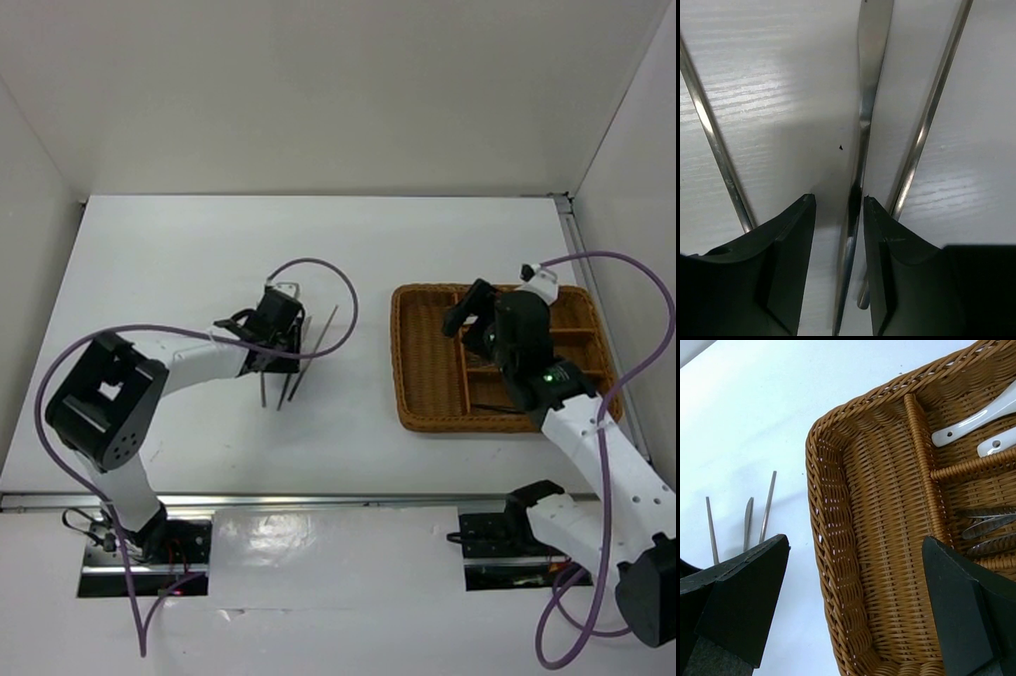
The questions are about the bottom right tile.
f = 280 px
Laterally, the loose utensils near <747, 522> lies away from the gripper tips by 17.9 centimeters left.
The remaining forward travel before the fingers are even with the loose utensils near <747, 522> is 17.3 centimeters.
